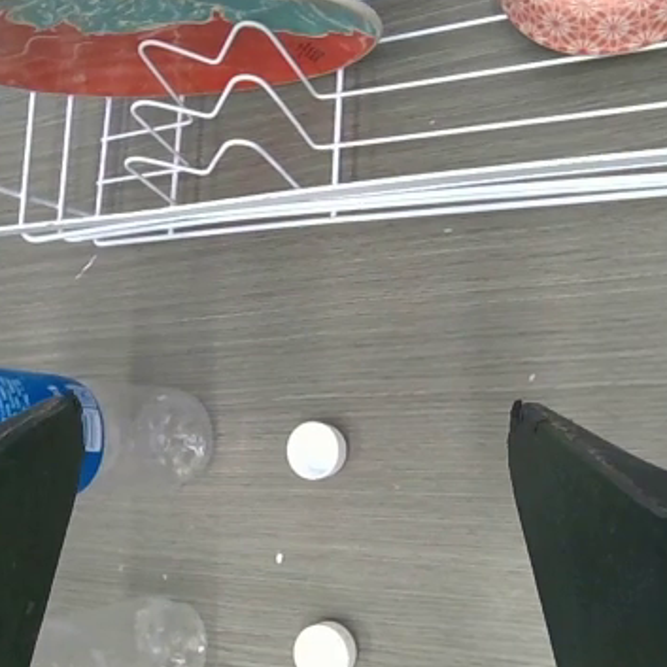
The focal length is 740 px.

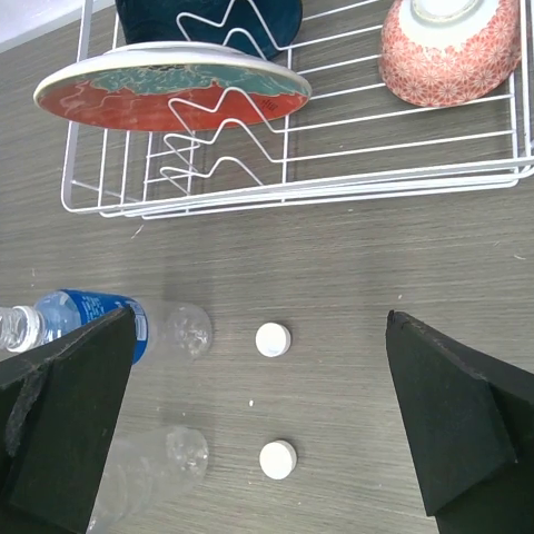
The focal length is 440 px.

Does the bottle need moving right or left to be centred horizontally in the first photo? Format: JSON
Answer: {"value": "right"}
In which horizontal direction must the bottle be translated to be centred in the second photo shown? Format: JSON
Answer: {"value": "right"}
